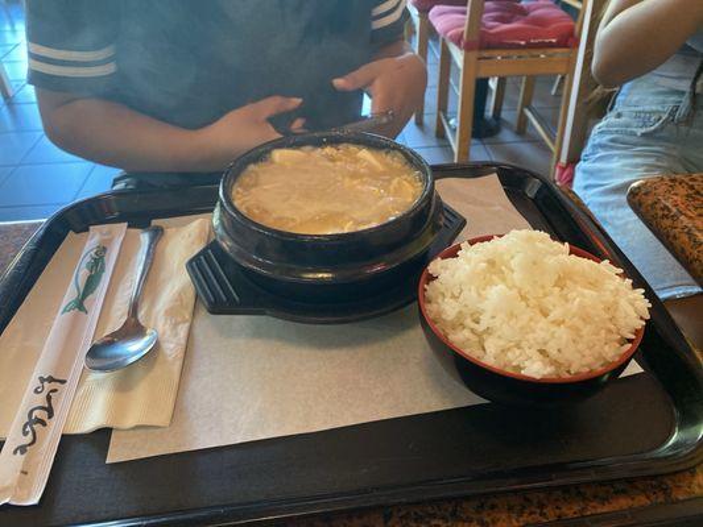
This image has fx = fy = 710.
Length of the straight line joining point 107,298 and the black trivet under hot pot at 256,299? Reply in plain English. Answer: 128 mm or so.
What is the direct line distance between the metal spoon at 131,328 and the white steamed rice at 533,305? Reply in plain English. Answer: Approximately 276 mm.
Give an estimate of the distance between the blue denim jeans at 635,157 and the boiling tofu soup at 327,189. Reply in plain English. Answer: 404 mm
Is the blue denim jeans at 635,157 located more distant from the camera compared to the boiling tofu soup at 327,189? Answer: yep
